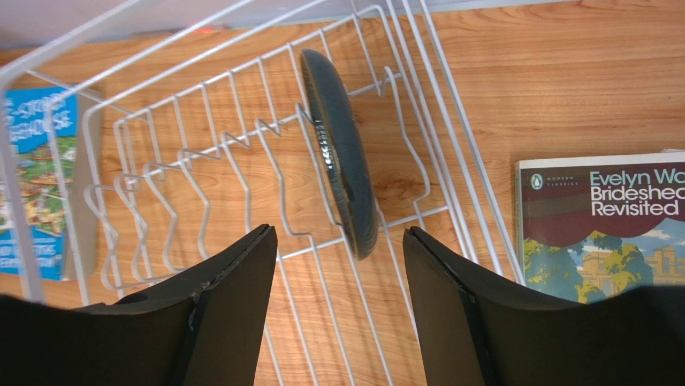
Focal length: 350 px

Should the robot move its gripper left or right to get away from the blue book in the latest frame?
Right

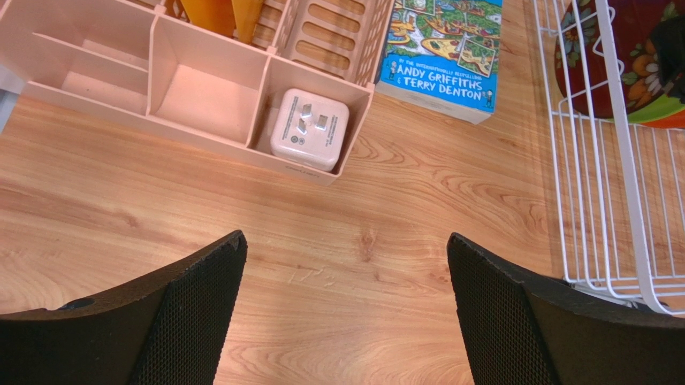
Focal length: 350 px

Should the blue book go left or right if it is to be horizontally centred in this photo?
Left

